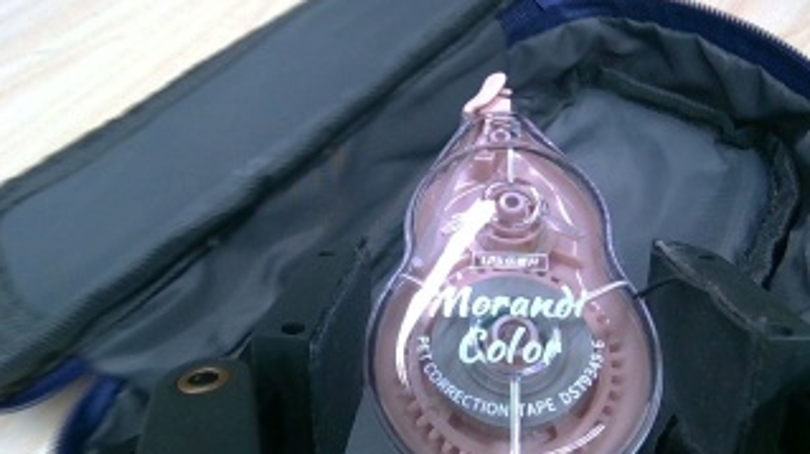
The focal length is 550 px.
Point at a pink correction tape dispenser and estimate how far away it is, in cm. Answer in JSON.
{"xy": [514, 348], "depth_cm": 7.8}
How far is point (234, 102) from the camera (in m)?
0.184
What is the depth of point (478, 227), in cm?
9.0
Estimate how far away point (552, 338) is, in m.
0.079
